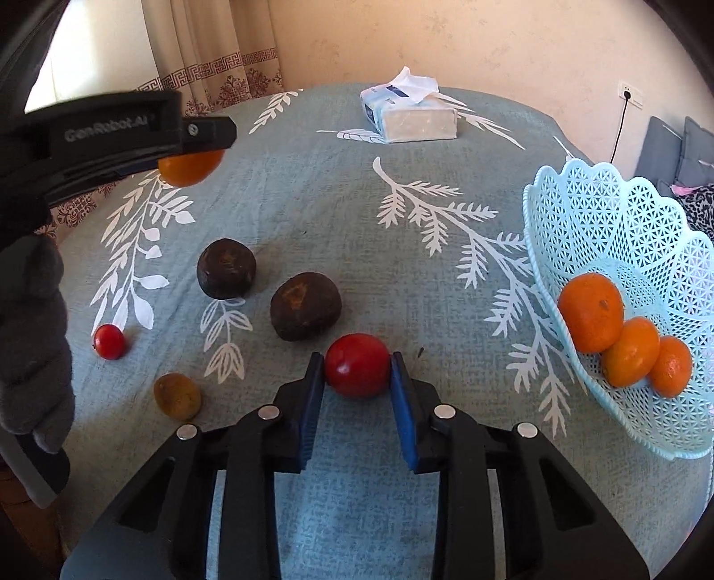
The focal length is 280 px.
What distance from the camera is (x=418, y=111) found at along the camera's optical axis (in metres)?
0.25

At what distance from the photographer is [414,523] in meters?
0.08

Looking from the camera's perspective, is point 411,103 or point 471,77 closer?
point 411,103

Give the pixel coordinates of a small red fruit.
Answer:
(108, 341)

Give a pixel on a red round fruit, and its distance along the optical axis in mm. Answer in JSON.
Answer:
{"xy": [357, 365], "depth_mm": 108}

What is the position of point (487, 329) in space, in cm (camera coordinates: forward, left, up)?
(13.7, -7.4, -2.0)

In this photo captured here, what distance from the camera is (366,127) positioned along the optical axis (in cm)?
31.9

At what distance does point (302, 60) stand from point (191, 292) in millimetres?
1114

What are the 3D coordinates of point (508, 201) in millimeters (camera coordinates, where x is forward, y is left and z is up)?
(203, -136, 80)

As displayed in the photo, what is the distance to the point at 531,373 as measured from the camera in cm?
11.8

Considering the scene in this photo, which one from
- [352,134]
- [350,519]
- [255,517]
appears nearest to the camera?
[255,517]

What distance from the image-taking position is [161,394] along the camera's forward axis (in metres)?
0.11

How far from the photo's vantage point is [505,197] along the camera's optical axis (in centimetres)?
20.6

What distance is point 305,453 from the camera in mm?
70

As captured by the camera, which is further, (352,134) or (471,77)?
(471,77)

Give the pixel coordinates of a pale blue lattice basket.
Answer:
(624,214)

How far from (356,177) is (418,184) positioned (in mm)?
58

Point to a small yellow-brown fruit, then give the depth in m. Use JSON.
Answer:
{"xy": [177, 396], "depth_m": 0.112}

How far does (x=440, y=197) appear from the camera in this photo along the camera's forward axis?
0.688 ft

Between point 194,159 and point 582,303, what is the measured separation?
0.668 feet
